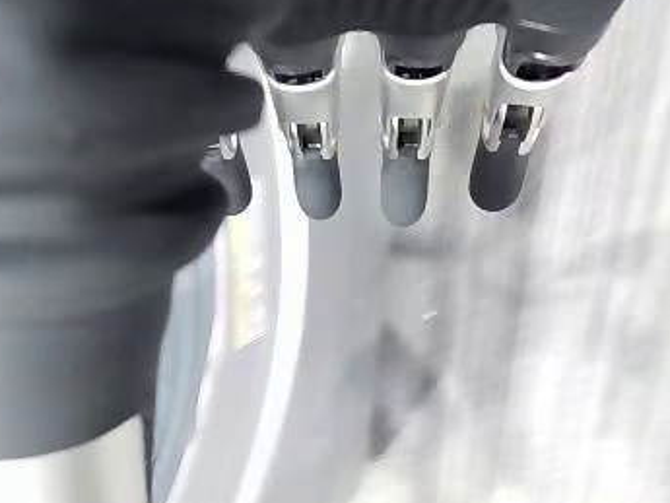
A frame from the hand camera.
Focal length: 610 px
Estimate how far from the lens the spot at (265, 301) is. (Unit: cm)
31 cm.

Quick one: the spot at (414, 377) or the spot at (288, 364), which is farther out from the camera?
The spot at (414, 377).

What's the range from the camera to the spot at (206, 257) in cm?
29 cm.

